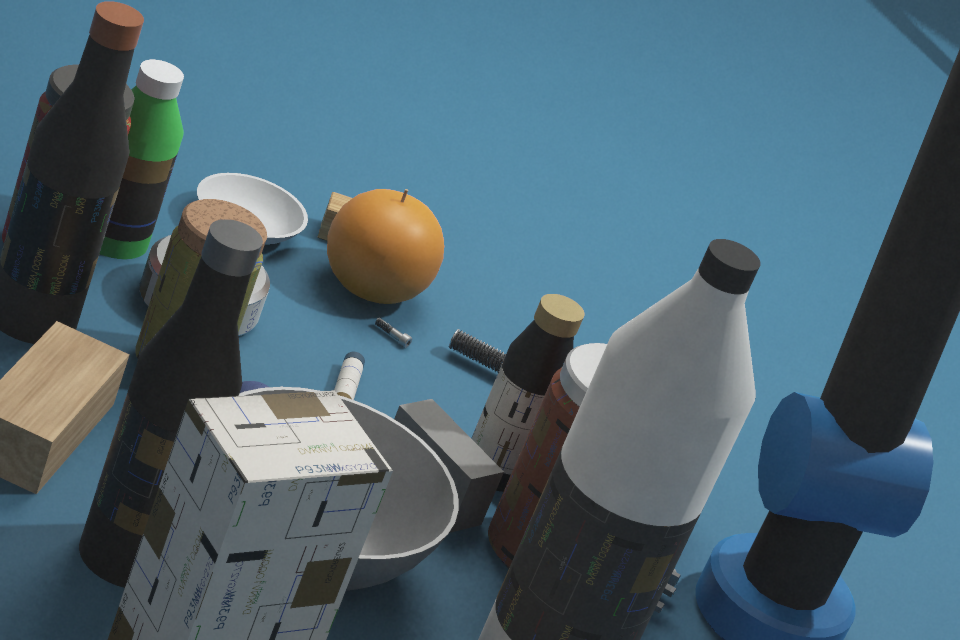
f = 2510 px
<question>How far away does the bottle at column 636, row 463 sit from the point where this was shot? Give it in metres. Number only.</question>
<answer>1.39</answer>
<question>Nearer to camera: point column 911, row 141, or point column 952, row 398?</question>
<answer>point column 952, row 398</answer>
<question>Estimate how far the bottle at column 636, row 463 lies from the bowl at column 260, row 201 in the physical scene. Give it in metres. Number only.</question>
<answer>0.56</answer>
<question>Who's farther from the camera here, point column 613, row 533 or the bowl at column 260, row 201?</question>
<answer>bowl at column 260, row 201</answer>
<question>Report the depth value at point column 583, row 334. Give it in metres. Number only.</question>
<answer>1.87</answer>
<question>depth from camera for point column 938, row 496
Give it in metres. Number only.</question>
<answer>1.85</answer>
